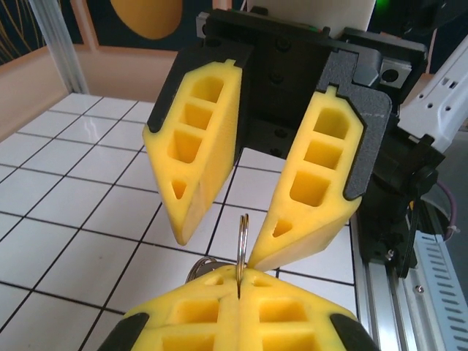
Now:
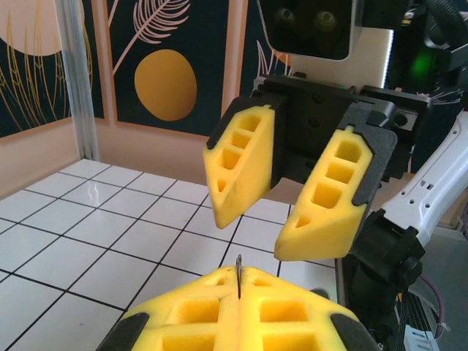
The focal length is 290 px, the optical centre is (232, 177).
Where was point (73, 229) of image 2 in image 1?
[74, 170]
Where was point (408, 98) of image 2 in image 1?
moved
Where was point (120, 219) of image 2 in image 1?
[121, 153]
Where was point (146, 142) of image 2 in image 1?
[135, 67]
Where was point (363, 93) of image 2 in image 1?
moved
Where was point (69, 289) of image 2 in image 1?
[83, 227]
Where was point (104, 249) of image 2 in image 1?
[108, 188]
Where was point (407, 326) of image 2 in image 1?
[417, 231]
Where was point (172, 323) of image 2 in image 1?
on the gripper
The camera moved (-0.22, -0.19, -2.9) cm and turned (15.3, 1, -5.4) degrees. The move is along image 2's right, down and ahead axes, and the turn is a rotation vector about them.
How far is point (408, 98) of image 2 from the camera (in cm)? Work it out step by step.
Match in image 1: it moved, so can't triangulate
Estimated depth ≈ 14.3 cm
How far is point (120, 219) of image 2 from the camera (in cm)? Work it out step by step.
Match in image 1: (121, 153)
Lens distortion: small
Corrected for the turn = (121, 153) rotated by (-15.3, -1, 5.4) degrees = (113, 220)
Shift in x = 113 − 120 = -7 px, too small to triangulate
Estimated depth ≈ 59.7 cm
